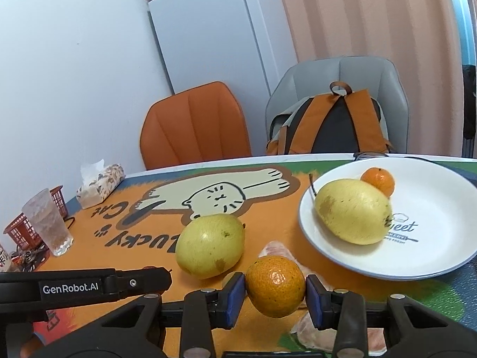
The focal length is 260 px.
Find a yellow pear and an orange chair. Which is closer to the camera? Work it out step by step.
Yellow pear: at (353, 211), depth ~ 22.3 cm
Orange chair: at (197, 125), depth ~ 105.5 cm
Depths: 22.3 < 105.5
Closer: yellow pear
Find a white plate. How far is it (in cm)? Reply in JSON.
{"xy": [442, 223], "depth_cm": 24.6}
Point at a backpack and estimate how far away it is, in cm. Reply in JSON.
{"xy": [337, 125], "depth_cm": 65.3}
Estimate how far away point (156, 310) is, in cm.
8.0
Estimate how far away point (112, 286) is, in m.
0.108
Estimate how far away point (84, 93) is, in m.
0.705
